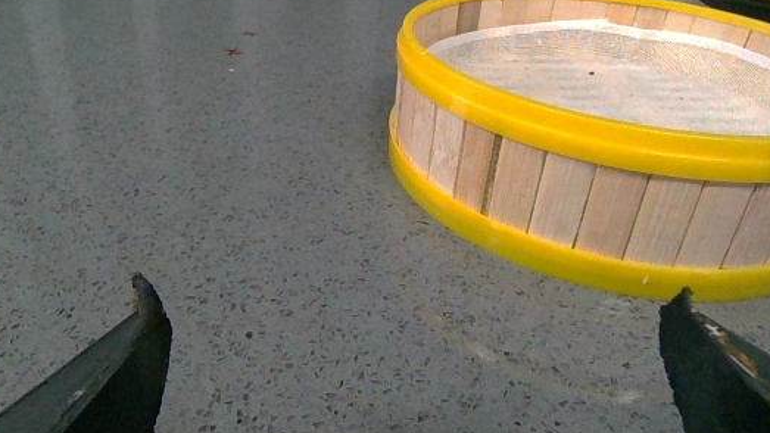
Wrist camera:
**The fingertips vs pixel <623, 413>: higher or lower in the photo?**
higher

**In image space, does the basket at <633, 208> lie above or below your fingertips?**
above

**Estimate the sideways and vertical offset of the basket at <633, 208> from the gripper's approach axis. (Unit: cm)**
right 8.9 cm, down 3.7 cm

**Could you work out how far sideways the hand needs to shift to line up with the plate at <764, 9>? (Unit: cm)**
right 24.3 cm

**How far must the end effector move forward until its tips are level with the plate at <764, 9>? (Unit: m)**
0.291 m

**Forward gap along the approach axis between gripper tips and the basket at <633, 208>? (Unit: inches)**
3.9 in

